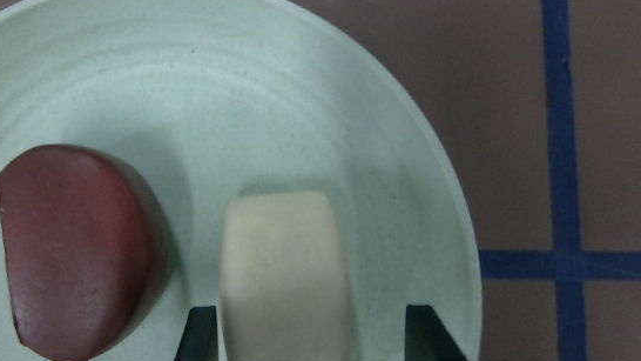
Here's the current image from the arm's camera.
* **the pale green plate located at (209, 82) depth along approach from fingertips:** 0.04 m
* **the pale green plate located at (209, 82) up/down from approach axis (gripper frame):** Up: 0.07 m
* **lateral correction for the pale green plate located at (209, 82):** Left
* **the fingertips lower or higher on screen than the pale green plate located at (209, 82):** Lower
